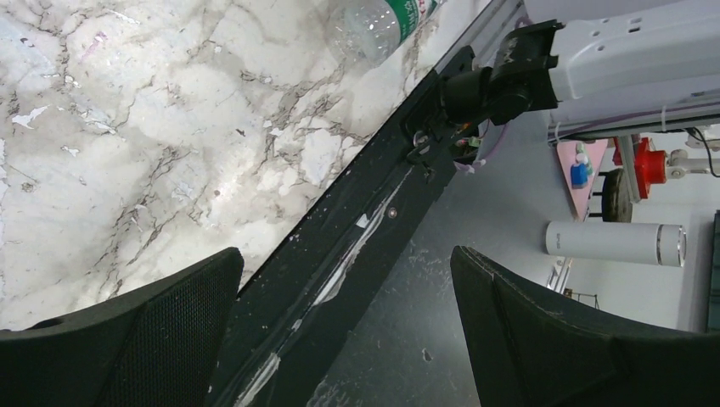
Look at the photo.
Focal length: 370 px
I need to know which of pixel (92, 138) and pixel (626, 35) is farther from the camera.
pixel (626, 35)

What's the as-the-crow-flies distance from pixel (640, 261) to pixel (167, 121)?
28.5 in

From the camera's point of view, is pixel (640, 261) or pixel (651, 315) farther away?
pixel (651, 315)

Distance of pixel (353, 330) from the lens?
15.0 in

